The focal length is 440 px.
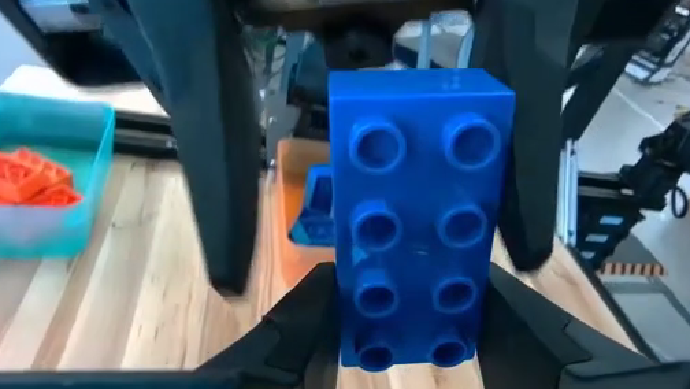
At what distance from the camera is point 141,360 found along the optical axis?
14.23 inches

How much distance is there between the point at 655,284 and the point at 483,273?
2.623 metres

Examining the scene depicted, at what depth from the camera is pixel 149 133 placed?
59.3 centimetres

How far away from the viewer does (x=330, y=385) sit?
0.285 ft

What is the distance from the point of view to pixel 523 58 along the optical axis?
91 mm

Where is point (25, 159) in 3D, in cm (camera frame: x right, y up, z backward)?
(-31.9, 3.5, -45.6)

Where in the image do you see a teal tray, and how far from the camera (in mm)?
[77, 219], 406 mm

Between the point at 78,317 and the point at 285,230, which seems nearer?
the point at 78,317

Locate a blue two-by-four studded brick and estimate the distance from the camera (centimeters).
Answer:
(418,219), 8.7 centimeters

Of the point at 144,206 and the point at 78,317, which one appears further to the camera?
the point at 144,206

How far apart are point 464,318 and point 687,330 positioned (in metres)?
2.479

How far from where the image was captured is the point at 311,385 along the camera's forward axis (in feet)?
0.222

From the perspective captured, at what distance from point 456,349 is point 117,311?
0.373 metres

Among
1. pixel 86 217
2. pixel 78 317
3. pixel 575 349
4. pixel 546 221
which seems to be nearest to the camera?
pixel 575 349

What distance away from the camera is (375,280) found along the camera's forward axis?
0.089m

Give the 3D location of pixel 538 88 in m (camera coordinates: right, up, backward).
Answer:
(0.040, 0.022, -0.090)

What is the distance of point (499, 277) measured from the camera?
9.2 centimetres

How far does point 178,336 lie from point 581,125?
0.596 m

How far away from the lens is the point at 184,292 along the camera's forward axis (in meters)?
0.422
